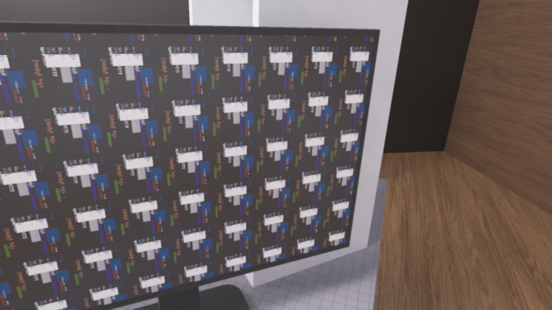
The surface at (x=106, y=136) has a depth from the camera of 37 centimetres.
In camera coordinates, the surface at (x=222, y=267) has a depth of 50 centimetres.
The surface at (x=418, y=226) sits 234 centimetres from the camera.
From the viewpoint of this photo, the surface at (x=225, y=98) is 41 centimetres away.
The surface at (x=331, y=247) has a depth from the camera of 58 centimetres.
The surface at (x=270, y=74) sits 42 centimetres from the camera.
